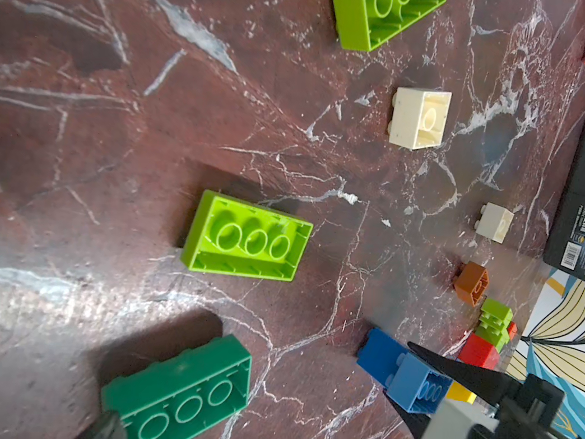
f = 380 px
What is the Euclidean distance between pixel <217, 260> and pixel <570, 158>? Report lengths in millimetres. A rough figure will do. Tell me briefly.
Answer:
roughly 597 millimetres
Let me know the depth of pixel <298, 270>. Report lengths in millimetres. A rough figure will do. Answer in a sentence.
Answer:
I'd estimate 230 millimetres.
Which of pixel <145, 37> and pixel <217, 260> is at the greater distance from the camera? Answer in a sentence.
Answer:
The farther one is pixel <217, 260>.
